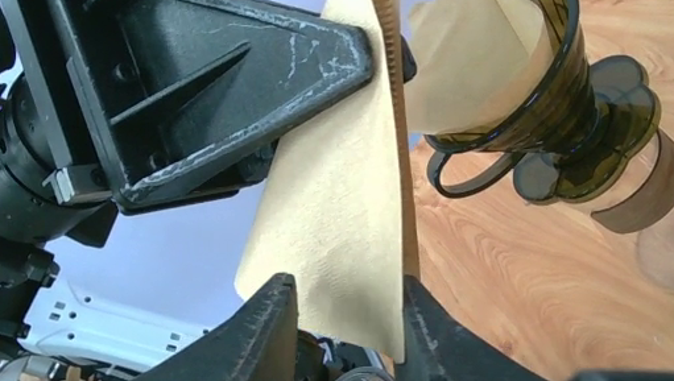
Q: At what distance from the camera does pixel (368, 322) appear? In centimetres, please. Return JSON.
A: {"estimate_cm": 13.7}
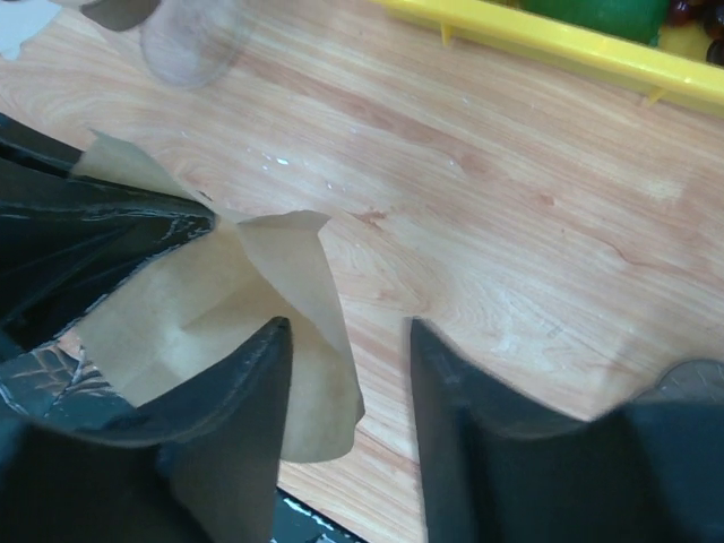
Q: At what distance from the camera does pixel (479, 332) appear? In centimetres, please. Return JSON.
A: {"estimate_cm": 31.7}
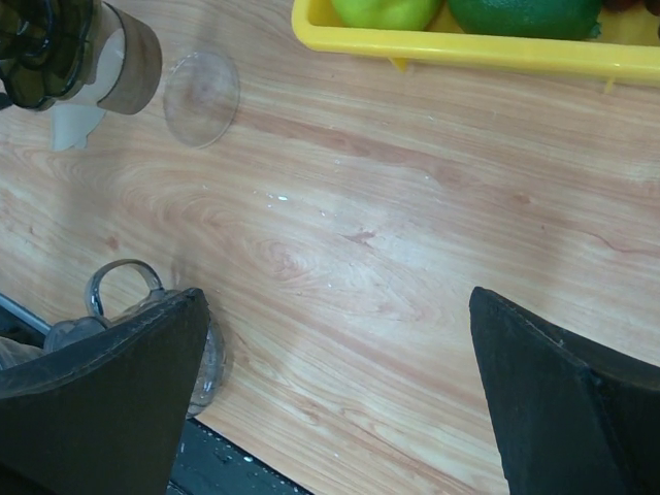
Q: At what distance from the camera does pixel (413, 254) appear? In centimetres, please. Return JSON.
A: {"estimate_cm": 30.8}
